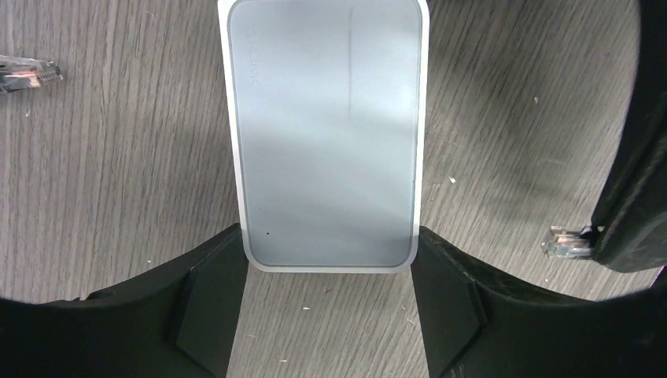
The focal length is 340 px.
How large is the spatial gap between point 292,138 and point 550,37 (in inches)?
4.59

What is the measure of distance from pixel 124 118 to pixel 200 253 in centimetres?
7.6

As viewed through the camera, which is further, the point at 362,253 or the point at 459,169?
the point at 459,169

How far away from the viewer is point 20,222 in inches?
5.91

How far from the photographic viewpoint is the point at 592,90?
148 mm

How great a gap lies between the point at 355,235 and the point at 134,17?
0.120m

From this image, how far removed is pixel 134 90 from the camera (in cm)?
13.7

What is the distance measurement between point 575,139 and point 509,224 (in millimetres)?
48

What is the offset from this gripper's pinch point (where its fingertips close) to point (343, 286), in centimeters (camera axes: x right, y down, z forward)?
(0.8, 3.0, 2.0)

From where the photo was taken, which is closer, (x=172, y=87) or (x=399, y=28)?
(x=399, y=28)

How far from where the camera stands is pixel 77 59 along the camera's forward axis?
133 millimetres

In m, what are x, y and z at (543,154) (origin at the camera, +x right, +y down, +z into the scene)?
(0.097, -0.016, 0.155)

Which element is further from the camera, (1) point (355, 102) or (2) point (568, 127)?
(2) point (568, 127)

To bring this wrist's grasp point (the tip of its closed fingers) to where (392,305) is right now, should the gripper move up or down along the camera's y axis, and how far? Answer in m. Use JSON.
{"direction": "down", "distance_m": 0.041}

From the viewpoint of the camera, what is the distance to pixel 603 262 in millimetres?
123

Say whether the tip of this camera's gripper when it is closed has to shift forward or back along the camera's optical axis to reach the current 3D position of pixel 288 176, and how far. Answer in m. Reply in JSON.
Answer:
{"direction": "back", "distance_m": 0.024}

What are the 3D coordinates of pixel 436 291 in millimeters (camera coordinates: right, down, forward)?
(23, 23, 75)

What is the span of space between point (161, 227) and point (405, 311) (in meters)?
0.115

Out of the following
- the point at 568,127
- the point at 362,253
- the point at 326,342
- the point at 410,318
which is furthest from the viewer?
the point at 326,342

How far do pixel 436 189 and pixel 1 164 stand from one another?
0.189 m

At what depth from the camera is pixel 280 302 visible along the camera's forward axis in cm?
16.9

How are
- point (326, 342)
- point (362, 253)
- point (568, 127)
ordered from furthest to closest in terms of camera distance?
1. point (326, 342)
2. point (568, 127)
3. point (362, 253)

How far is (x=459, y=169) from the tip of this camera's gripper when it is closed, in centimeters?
6.7

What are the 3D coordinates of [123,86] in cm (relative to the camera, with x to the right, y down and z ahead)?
(-8.5, -4.2, 13.7)

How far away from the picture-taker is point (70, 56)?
0.132 meters

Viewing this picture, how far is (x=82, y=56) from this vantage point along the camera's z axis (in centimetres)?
13.3

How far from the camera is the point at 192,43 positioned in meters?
0.134
